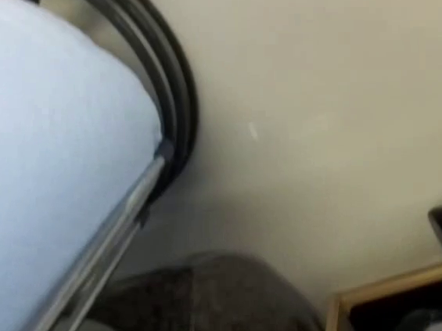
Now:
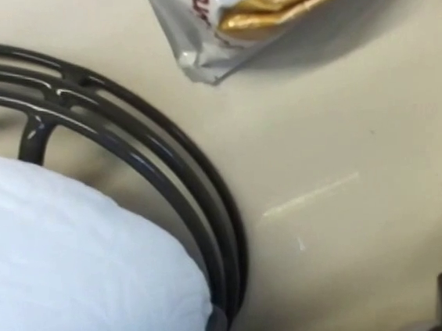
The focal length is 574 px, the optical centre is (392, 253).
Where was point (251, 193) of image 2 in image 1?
[204, 64]
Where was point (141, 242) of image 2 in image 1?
[109, 72]
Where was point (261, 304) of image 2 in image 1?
[208, 162]
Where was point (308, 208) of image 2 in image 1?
[249, 82]
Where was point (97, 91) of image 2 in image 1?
out of view
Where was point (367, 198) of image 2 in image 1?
[297, 79]
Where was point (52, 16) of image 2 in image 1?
out of view
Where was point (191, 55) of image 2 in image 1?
out of view
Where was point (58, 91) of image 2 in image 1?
out of view
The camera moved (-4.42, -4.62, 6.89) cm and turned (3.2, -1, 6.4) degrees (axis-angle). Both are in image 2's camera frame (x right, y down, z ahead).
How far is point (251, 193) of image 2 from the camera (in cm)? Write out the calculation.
Same point in image 1: (204, 64)
Lens distortion: small
With the camera's turn undone = (204, 64) rotated by (-3.2, 1, -6.4) degrees = (200, 121)
Shift in y = 121 - 193 = -72 px
Pixels from centre = 121 - 253 = -132 px
Depth = (focal length · move down - pixels from centre · move ahead) / shift = (574 · (-4.62) - (-132) · 6.89) / (-72) = (-2651.88 - (-909.48)) / (-72) = -1742.4 / (-72) = 24.2 cm
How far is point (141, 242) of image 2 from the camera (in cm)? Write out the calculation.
Same point in image 1: (109, 72)
Lens distortion: small
With the camera's turn undone = (109, 72) rotated by (-3.2, 1, -6.4) degrees = (109, 139)
Shift in y = 139 - 242 = -103 px
Pixels from centre = 139 - 253 = -114 px
Depth = (focal length · move down - pixels from centre · move ahead) / shift = (574 · (-4.62) - (-114) · 6.89) / (-103) = (-2651.88 - (-785.46)) / (-103) = -1866.42 / (-103) = 18.1 cm
